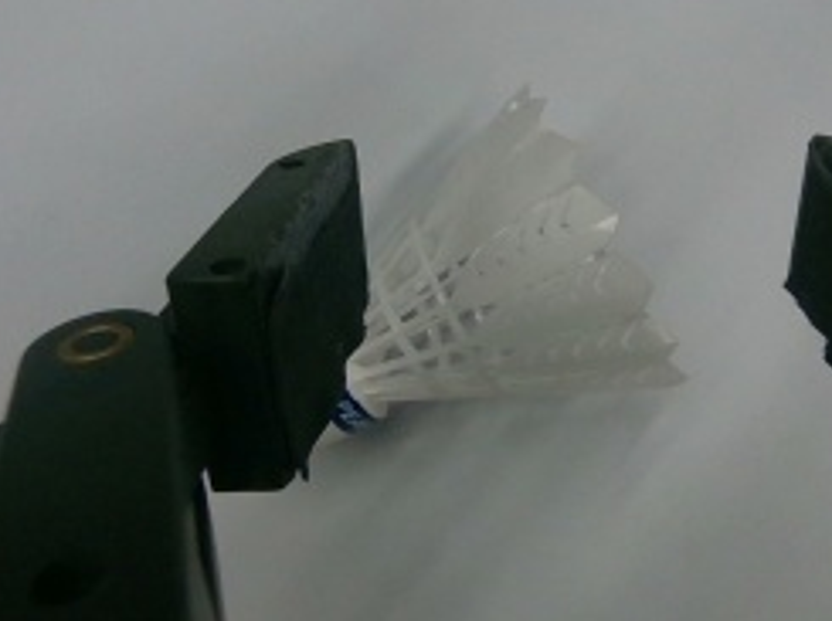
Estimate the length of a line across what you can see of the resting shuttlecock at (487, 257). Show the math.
True size ~ 4.7 cm
Opposite edges: (471, 144), (507, 396)
Size in the image = sqrt((507 - 471)**2 + (396 - 144)**2) = 255 px
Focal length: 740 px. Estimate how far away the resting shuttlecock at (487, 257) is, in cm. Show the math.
Distance from the camera = focal length * true size / size in the image = 740 * 4.7 / 255 = 13.6 cm
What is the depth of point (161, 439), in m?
0.06
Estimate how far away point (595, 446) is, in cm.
16.5
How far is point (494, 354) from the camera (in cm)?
13.0
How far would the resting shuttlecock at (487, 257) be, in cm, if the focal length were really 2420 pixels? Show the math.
Distance from the camera = focal length * true size / size in the image = 2420 * 4.7 / 255 = 44.6 cm
